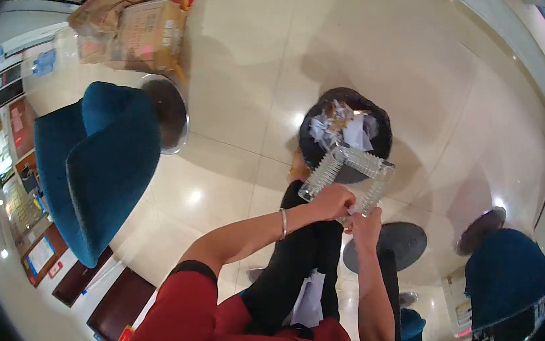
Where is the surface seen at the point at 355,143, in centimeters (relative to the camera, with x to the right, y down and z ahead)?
(24.1, -7.8, 56.1)

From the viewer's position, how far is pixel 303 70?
0.697m

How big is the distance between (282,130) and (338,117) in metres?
0.317

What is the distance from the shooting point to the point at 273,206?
3.532ft

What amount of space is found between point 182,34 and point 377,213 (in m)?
0.986

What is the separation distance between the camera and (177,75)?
0.831 metres

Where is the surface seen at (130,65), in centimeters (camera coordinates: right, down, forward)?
(-67.2, -47.3, 69.2)

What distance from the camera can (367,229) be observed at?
0.362 m

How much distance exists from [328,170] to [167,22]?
2.686ft

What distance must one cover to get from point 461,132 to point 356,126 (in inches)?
21.71

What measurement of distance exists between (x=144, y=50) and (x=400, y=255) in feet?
5.652

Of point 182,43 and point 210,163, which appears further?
point 210,163

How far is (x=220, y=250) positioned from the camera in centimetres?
30.1

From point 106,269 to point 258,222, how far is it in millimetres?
4208

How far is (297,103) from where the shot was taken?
768 millimetres

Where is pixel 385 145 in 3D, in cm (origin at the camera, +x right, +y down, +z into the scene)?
(30.9, -6.4, 49.6)

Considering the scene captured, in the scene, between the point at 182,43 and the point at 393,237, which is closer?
the point at 182,43

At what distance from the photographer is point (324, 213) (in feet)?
1.226

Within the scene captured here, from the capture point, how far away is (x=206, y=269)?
270mm

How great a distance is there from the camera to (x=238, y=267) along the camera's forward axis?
152.9 cm
